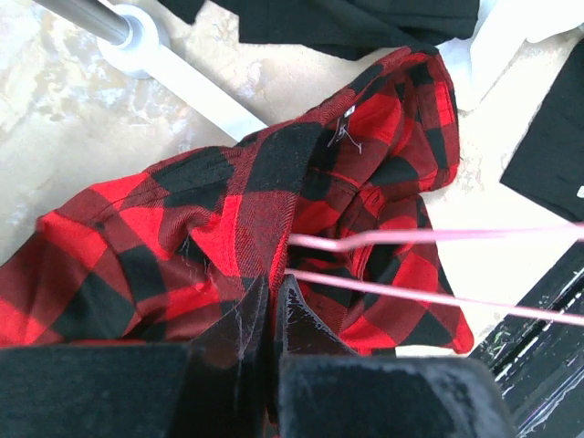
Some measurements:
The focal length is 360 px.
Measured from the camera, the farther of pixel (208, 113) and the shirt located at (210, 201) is pixel (208, 113).
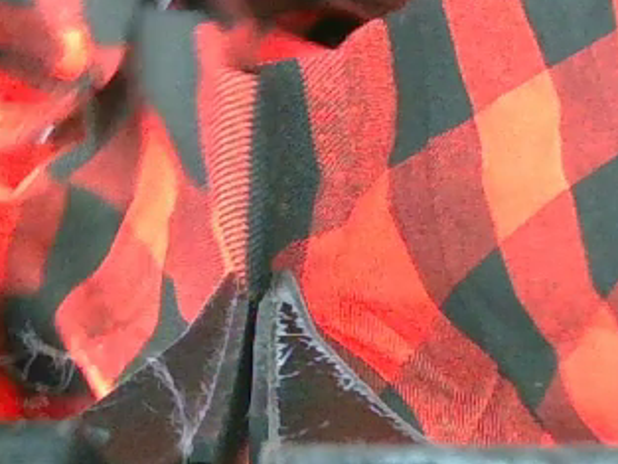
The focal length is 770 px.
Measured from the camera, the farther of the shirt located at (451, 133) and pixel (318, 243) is the shirt located at (451, 133).
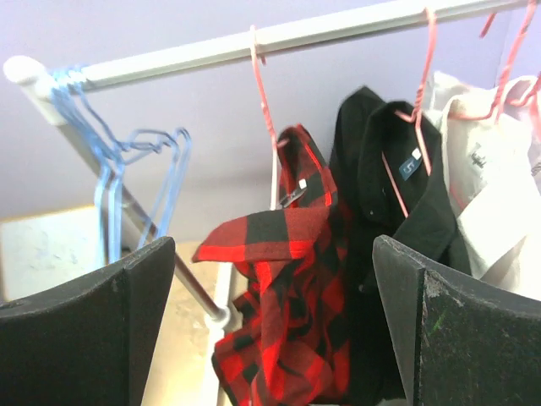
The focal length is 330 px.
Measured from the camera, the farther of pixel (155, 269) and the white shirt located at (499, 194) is the white shirt located at (499, 194).
